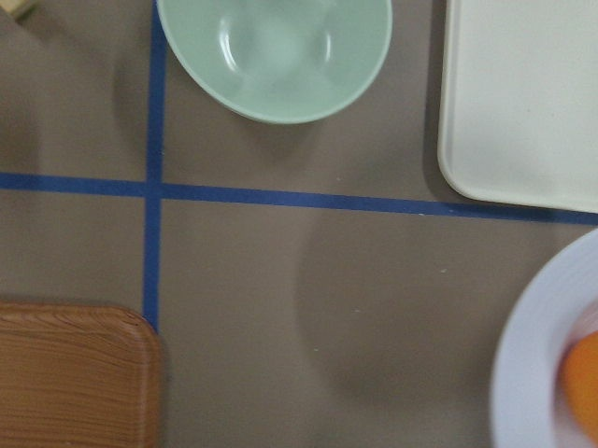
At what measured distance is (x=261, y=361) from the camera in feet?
0.982

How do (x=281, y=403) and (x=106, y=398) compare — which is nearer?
(x=106, y=398)

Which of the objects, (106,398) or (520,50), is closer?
(106,398)

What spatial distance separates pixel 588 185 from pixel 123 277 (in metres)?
0.358

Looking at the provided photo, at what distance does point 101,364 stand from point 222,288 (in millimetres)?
86

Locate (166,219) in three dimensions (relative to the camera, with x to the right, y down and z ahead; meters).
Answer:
(-0.088, -0.004, 0.288)

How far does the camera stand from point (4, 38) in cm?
26.9

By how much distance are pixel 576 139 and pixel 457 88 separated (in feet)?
0.364

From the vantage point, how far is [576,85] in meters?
0.345

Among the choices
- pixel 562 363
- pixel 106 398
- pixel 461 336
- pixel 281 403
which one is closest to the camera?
pixel 562 363

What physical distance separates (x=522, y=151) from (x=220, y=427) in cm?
30.1

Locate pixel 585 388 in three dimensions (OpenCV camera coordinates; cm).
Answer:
(15.1, 8.6, 22.8)

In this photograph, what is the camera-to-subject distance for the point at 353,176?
313 millimetres

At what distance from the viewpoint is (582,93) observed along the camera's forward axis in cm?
34.6

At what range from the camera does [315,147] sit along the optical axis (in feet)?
1.007

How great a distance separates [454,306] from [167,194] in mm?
224

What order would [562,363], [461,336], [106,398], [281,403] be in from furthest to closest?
[461,336] > [281,403] > [106,398] > [562,363]

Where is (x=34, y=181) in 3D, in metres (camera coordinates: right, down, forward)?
(-0.167, -0.028, 0.272)

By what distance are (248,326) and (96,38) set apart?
0.214 m

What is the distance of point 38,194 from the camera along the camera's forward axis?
27.3cm

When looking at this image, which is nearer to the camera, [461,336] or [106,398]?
[106,398]

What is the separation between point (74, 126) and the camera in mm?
277

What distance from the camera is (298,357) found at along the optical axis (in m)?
0.304
